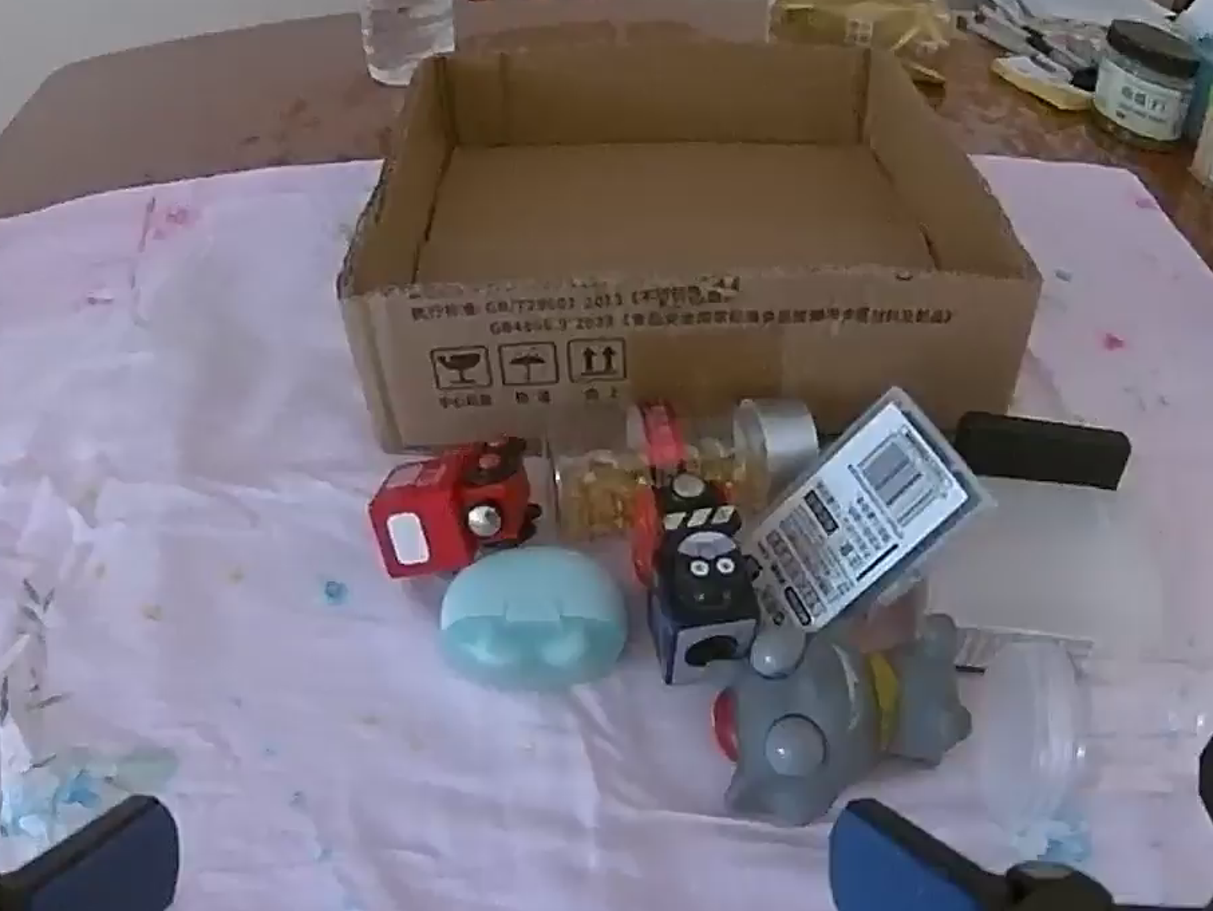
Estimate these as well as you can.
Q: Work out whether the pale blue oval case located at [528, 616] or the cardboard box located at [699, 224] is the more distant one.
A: The cardboard box.
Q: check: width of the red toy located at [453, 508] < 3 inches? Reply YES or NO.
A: YES.
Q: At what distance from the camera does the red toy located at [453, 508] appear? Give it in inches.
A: Roughly 12.4 inches.
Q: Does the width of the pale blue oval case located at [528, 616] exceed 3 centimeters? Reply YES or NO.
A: YES.
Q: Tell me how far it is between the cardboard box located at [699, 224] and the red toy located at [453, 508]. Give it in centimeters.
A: Roughly 23.0 centimeters.
